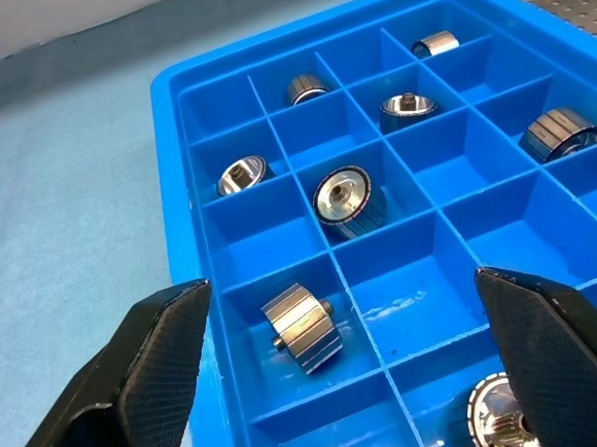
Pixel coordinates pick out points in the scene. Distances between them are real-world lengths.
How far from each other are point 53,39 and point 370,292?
57.7 centimetres

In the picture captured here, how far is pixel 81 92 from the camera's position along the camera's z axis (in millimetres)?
418

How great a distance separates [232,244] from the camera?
24.4 centimetres

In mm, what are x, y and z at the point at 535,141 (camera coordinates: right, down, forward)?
(125, -43, 211)

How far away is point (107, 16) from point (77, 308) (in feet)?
1.542

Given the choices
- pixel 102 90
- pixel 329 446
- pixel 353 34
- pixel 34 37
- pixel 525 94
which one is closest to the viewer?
pixel 329 446

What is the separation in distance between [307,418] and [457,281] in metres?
0.095

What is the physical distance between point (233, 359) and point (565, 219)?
0.163 meters

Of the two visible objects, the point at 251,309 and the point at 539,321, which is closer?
the point at 539,321

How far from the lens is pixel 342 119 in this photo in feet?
0.889

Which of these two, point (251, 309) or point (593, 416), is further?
point (251, 309)

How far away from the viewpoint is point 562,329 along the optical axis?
0.068 meters

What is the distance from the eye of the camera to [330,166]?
0.228 meters

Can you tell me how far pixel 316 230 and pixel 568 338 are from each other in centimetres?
15.7

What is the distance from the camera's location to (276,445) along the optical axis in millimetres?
165

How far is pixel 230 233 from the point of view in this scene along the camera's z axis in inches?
9.41

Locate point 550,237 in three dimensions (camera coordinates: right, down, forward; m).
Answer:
(0.125, 0.007, 0.199)

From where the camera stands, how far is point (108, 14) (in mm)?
551

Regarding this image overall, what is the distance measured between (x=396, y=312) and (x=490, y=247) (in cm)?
6.1

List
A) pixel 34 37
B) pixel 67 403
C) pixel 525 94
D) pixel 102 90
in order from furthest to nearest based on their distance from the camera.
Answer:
pixel 34 37, pixel 102 90, pixel 525 94, pixel 67 403

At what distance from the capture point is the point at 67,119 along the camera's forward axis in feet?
1.279

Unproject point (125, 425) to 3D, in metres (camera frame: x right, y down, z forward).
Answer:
(-0.026, 0.031, 0.061)

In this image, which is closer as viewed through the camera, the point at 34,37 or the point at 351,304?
the point at 351,304
